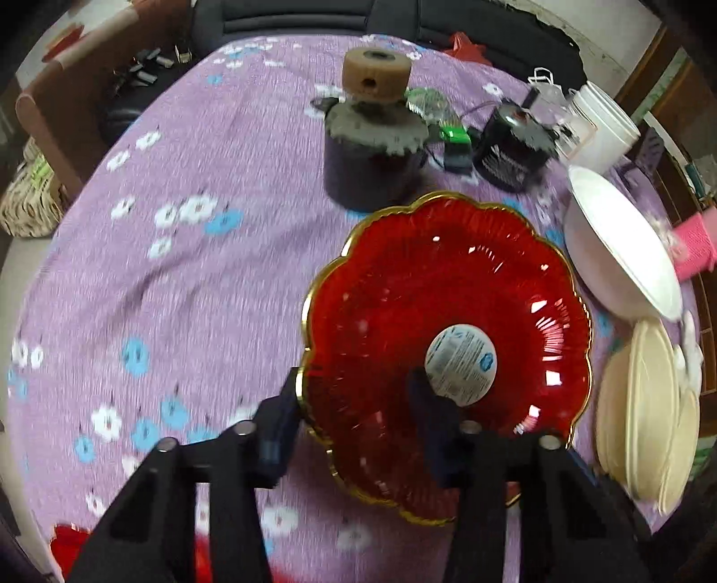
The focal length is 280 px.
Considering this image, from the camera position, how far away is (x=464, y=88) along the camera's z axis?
231mm

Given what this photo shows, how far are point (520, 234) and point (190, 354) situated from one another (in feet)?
0.624

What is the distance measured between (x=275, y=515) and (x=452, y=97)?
37.7 cm

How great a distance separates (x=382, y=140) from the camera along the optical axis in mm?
119

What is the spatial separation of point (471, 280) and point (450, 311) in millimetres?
21

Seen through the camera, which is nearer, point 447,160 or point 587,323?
point 587,323

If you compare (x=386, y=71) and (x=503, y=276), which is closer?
(x=386, y=71)

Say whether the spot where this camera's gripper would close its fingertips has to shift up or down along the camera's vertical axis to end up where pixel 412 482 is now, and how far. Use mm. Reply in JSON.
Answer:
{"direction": "down", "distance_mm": 47}

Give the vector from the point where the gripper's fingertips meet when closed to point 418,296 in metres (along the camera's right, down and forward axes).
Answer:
(0.031, -0.038, 0.007)

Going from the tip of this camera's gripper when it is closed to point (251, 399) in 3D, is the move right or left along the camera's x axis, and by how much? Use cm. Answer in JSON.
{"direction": "left", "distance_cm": 5.3}

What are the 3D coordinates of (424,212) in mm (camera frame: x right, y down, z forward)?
(32, -43, 126)

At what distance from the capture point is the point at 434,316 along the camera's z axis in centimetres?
13.8

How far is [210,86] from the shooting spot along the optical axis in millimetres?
198

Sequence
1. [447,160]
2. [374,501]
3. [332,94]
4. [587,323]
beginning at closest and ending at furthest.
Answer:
1. [374,501]
2. [587,323]
3. [447,160]
4. [332,94]

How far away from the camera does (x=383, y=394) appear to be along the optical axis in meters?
0.124

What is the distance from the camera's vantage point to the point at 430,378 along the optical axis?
0.430ft

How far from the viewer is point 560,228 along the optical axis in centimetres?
18.1

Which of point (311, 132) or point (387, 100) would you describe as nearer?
point (387, 100)

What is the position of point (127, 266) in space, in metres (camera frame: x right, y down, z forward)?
(-0.149, -0.023, 0.131)

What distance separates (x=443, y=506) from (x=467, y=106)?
0.332 m

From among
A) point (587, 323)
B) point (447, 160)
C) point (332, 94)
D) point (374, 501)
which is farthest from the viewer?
point (332, 94)

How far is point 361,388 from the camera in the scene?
0.121 meters

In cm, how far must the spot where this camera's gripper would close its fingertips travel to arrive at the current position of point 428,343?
3.9

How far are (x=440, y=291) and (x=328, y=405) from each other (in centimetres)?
8.0

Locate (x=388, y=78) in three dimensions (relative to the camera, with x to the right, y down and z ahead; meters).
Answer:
(0.015, -0.105, 0.097)

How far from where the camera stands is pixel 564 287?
129 millimetres

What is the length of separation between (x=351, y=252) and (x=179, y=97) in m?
0.287
